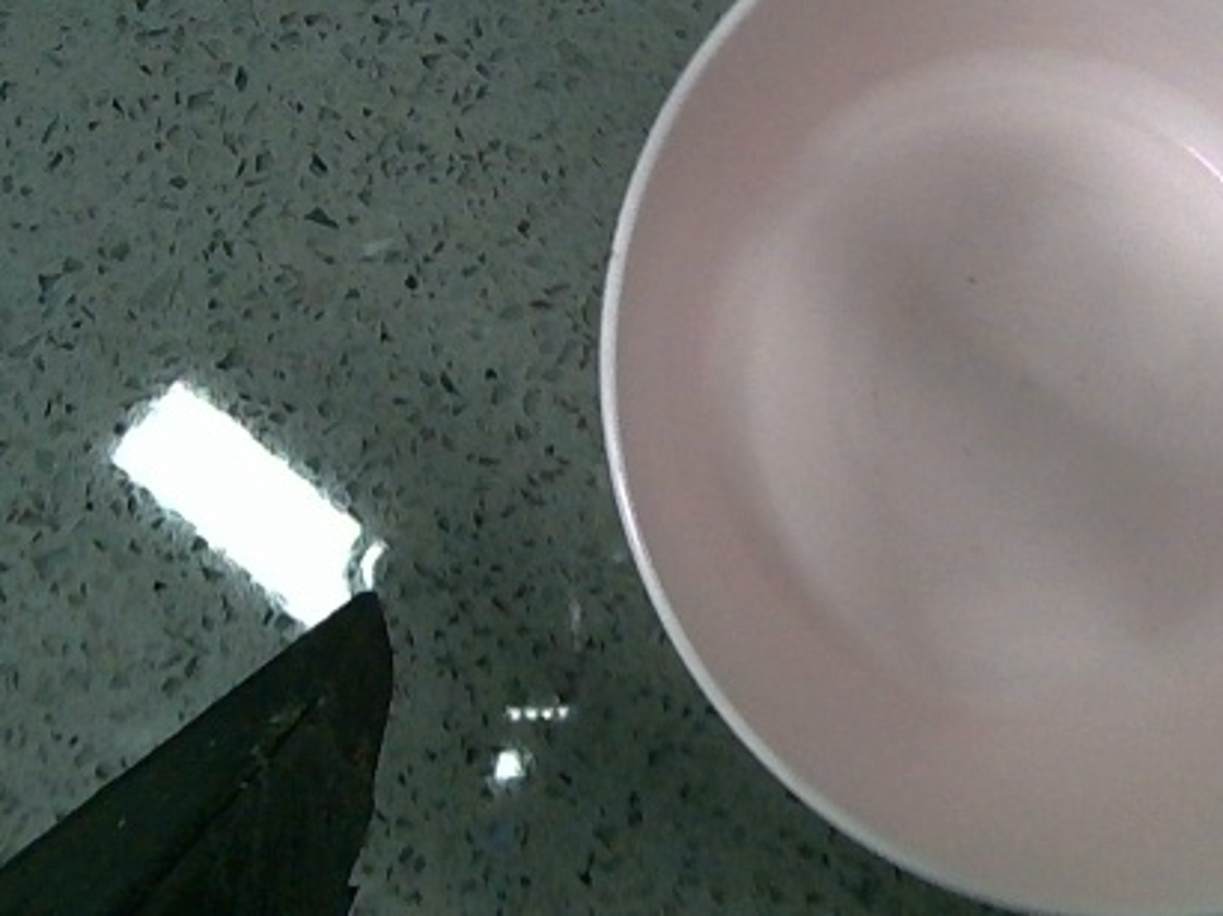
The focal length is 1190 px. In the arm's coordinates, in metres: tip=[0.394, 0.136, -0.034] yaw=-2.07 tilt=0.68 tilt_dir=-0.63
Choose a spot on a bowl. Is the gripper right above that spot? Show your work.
Bowl: at (1123, 286)
Spot straight below the gripper: (764, 592)
Gap right in the image ≈ 0.053 m
Gap up in the image ≈ 0.045 m
Image right, in the arm's axes = (cos(yaw), sin(yaw)) = (cos(-2.07), sin(-2.07)) = (-0.479, -0.878)
Image up, in the arm's axes = (-sin(yaw), cos(yaw)) = (0.878, -0.479)
Move = gap right × image right + gap up × image up = 0.053 × (-0.479, -0.878) + 0.045 × (0.878, -0.479) = (0.014, -0.068) m
Goal = tip + move = (0.394, 0.136) + (0.014, -0.068) = (0.408, 0.068) m
Distance to move = √(0.014² + (-0.068)²) = 0.069 m
Lined up (within 0.02 m)? 0.069 ≥ 0.02, so no
